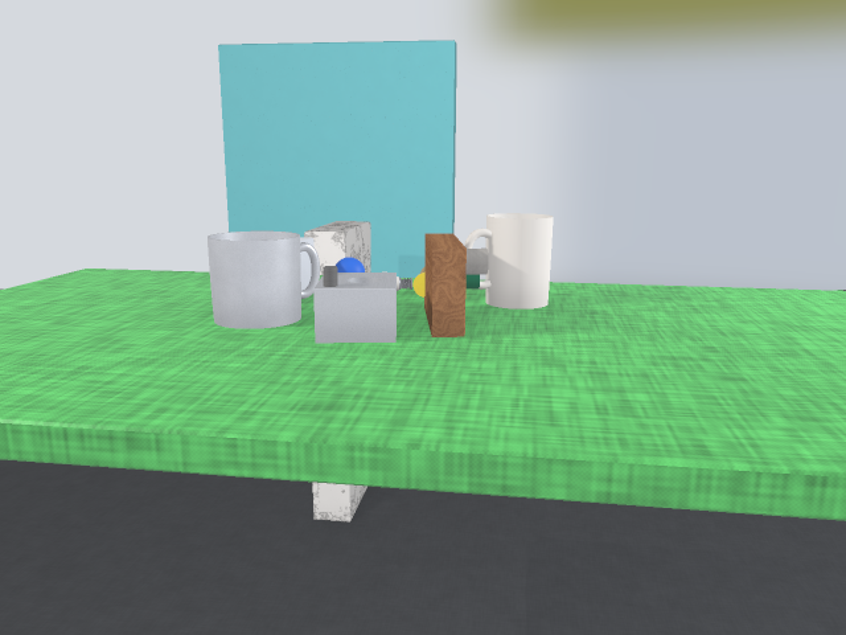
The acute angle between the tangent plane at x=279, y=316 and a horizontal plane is 88 deg.
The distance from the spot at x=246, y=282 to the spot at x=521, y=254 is 0.312 m.
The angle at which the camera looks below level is 13 deg.
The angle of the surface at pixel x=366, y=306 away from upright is 0 deg.
